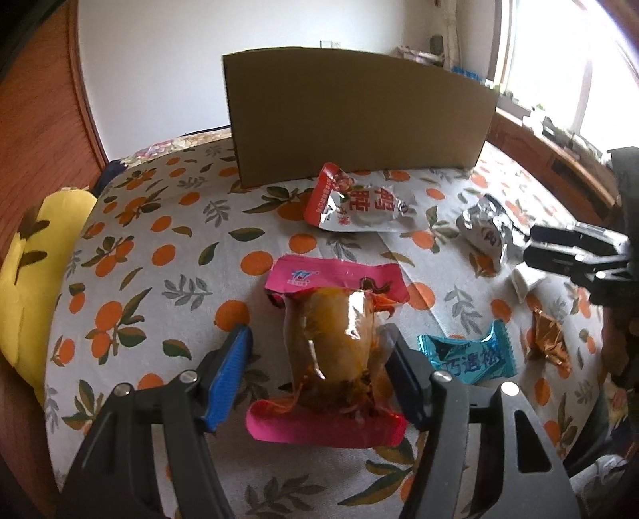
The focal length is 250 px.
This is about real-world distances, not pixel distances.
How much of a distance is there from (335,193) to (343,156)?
0.175ft

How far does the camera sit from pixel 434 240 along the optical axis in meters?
0.176

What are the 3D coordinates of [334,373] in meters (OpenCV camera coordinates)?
(0.006, 0.039, 0.082)

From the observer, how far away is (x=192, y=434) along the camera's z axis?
48 mm

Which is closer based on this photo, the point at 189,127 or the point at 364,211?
the point at 364,211

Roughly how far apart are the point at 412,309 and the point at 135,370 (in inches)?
6.62

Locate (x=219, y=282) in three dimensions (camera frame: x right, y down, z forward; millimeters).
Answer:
(-62, 12, 144)

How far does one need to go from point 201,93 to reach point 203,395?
6.509 ft

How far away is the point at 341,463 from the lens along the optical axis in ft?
0.271

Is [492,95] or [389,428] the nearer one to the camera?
[389,428]

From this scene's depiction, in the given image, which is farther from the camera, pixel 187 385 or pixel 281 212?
pixel 281 212

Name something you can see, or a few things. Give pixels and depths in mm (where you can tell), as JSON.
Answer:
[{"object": "blue candy wrapper", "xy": [467, 355], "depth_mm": 103}, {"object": "clear pink-ended snack pack", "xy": [333, 343]}, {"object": "yellow cushion", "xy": [28, 255]}, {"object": "cardboard box", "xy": [355, 115], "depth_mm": 181}]

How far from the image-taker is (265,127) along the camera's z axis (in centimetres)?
16.8

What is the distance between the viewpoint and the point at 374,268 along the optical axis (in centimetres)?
14.3

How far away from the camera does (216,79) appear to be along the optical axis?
128.4 cm

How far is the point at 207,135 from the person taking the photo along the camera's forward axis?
0.933 meters

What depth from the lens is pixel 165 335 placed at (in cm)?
11.8

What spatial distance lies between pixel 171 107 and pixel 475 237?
2.014m
